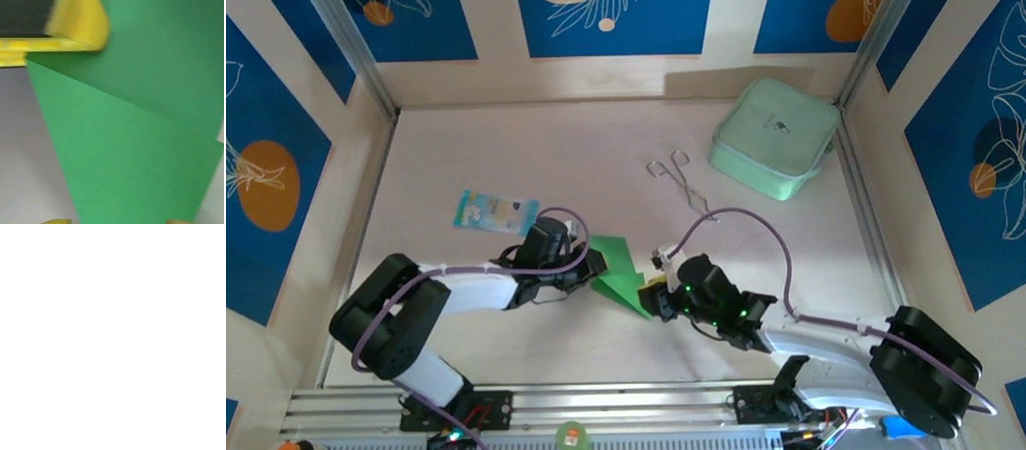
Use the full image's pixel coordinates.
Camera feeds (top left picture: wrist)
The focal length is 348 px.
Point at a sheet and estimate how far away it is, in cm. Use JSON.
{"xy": [159, 69], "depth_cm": 18.4}
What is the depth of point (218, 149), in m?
0.16
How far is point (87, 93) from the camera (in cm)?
16.3
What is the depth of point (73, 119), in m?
0.16
